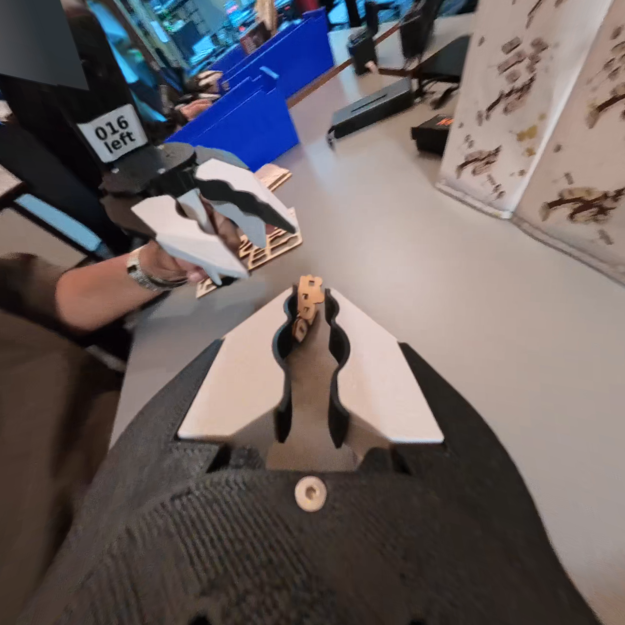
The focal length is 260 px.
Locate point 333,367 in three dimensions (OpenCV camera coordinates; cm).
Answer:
(1.7, 4.4, 21.0)

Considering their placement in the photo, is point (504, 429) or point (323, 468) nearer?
point (504, 429)

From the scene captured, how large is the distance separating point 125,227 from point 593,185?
11.17 inches

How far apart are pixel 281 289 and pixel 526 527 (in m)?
0.264

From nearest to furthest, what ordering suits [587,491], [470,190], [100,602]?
[100,602] → [587,491] → [470,190]

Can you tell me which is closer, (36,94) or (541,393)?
(541,393)

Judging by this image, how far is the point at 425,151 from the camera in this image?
1.028 ft

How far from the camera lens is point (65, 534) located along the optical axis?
0.218m

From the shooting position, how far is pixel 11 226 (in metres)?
2.585

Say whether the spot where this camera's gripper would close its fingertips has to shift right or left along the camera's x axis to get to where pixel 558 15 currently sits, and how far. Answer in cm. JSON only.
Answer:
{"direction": "right", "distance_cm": 13.7}

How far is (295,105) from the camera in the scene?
66.5 centimetres

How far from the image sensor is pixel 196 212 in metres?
0.219

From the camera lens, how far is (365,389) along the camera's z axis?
0.249 ft

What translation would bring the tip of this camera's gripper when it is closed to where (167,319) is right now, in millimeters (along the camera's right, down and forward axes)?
(-205, 24, 216)

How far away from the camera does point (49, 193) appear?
0.931 metres

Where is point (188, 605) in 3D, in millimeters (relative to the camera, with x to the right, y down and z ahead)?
(-18, 42, 38)

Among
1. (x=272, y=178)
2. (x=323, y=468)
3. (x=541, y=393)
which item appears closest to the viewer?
(x=541, y=393)

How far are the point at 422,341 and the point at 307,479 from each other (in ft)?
0.524

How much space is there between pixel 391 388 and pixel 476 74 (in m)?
0.259

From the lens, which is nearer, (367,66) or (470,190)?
(470,190)

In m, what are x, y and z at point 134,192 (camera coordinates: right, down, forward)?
(-0.125, -0.084, 0.184)

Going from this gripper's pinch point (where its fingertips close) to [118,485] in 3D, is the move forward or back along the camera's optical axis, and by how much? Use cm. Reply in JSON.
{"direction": "back", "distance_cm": 9.8}

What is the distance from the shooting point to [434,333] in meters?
0.189

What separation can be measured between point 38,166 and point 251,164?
0.953 meters

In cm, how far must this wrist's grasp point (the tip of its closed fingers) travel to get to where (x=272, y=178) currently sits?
37.2

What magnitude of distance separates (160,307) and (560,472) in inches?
17.76

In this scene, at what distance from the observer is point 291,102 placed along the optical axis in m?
0.674
